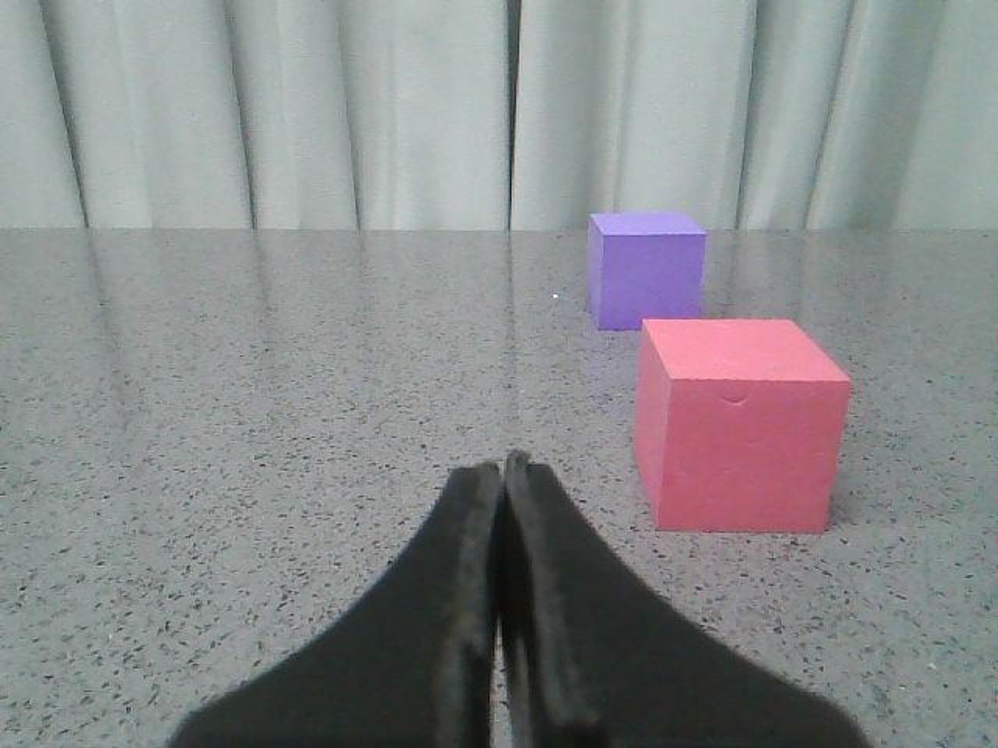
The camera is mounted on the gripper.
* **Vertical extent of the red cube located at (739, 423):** 61 millimetres
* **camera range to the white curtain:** 689 millimetres
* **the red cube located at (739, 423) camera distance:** 258 millimetres
